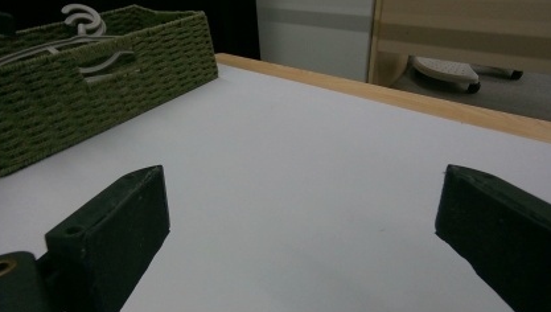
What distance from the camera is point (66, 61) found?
37.7 centimetres

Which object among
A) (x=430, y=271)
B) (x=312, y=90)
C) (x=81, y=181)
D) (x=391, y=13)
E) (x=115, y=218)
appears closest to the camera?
(x=115, y=218)

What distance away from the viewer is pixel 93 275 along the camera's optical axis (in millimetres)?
59

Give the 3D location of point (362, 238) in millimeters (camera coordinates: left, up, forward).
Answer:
(-76, -72, 250)

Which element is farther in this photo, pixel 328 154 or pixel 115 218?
pixel 328 154

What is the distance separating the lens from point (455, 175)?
0.08 metres

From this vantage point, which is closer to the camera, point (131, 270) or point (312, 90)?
point (131, 270)

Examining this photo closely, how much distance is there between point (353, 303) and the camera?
0.21m

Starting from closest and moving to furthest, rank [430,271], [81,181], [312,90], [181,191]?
[430,271] < [181,191] < [81,181] < [312,90]

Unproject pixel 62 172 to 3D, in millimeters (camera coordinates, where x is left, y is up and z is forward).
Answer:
(273, -21, 367)

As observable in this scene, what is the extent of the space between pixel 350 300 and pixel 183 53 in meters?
0.46

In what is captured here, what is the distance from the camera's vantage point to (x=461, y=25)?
3.851ft

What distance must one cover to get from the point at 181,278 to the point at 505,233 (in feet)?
0.75

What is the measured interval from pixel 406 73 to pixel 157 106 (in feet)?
6.01

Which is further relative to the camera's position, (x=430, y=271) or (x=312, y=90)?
(x=312, y=90)

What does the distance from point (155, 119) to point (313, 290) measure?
36.4 centimetres

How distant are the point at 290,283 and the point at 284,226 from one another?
5.6cm

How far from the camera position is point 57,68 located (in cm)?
37.3

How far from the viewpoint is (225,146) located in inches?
15.00

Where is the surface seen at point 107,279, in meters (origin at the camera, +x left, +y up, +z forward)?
(0.038, -0.028, 0.064)

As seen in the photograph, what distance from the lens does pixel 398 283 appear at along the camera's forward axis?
0.22 metres

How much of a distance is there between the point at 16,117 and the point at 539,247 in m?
0.49

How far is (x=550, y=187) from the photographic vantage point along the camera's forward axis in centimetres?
27.6
